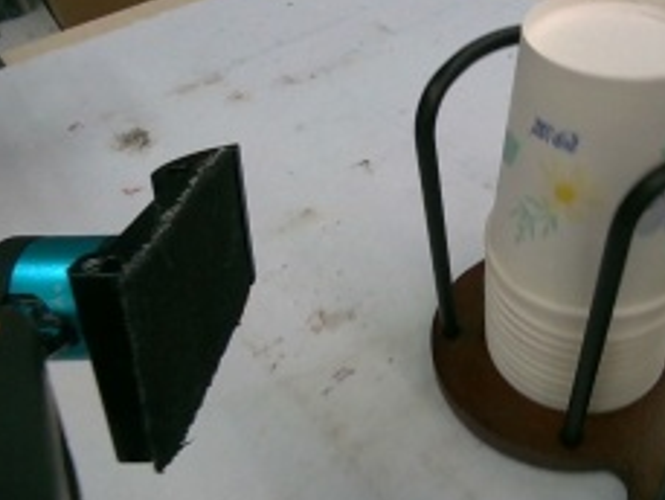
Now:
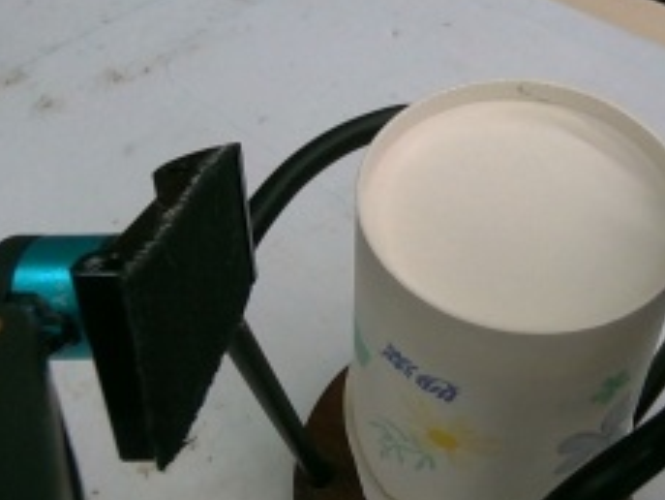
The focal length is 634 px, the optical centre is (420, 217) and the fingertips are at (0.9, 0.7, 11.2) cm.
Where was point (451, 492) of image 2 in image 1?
[564, 254]
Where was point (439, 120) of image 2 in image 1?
[568, 10]
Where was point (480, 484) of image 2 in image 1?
[586, 245]
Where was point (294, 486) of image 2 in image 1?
[432, 339]
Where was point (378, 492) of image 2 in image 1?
[505, 294]
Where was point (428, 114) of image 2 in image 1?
[560, 6]
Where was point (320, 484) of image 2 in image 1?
[453, 336]
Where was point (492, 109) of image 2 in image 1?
[599, 4]
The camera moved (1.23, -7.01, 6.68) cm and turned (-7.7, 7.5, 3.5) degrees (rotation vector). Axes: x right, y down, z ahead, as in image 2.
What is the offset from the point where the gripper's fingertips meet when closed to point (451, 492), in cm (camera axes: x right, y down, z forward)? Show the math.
In image 1: (564, 254)
Lens distortion: small
With the camera's turn undone = (564, 254) rotated by (7.7, -7.5, -3.5) degrees = (478, 163)
Disparity in y = 163 - 492 = -329 px
Pixels from centre = 163 - 217 = -54 px
Depth = (focal length × move down - pixels from centre × move ahead) / disparity = (634 × (-7.01) - (-54) × 6.68) / (-329) = (-4444.34 - (-360.72)) / (-329) = -4083.62 / (-329) = 12.4 cm
Right of the camera = (x - centre x) × depth / focal length = (451 - 420) × 12.4 / 634 = 0.6 cm
Down from the camera = (y - centre y) × depth / focal length = (492 - 217) × 12.4 / 634 = 5.4 cm
From the fingertips = (right, down, depth) - fingertips = (0.6, 5.4, 12.4) - (0.9, 0.7, 11.2) = (-0.3, 4.7, 1.2) cm
Is that point where the fingertips would close? no
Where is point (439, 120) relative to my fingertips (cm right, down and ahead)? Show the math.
In image 1: (568, 10)
Lens distortion: small
With the camera's turn undone = (568, 10) rotated by (7.7, -7.5, -3.5) degrees = (472, -90)
Disparity in y = -90 - 120 = -210 px
Pixels from centre = -90 - 217 = -307 px
Depth = (focal length × move down - pixels from centre × move ahead) / disparity = (634 × (-7.01) - (-307) × 6.68) / (-210) = (-4444.34 - (-2050.76)) / (-210) = -2393.58 / (-210) = 11.4 cm
Right of the camera = (x - centre x) × depth / focal length = (439 - 420) × 11.4 / 634 = 0.3 cm
Down from the camera = (y - centre y) × depth / focal length = (120 - 217) × 11.4 / 634 = -1.7 cm
From the fingertips = (right, down, depth) - fingertips = (0.3, -1.7, 11.4) - (0.9, 0.7, 11.2) = (-0.6, -2.4, 0.2) cm
Is that point where the fingertips would close? no
